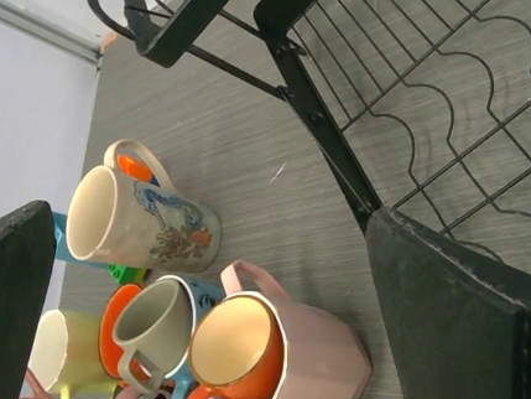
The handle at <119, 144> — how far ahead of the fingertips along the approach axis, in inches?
11.3
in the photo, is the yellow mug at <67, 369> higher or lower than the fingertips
Lower.
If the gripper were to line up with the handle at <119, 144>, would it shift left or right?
left
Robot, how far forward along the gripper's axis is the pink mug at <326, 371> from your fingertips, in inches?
1.3
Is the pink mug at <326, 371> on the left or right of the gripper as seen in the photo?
right
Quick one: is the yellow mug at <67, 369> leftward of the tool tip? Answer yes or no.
Yes.
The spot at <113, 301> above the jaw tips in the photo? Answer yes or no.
No.
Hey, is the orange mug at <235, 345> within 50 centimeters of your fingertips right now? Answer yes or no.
Yes.
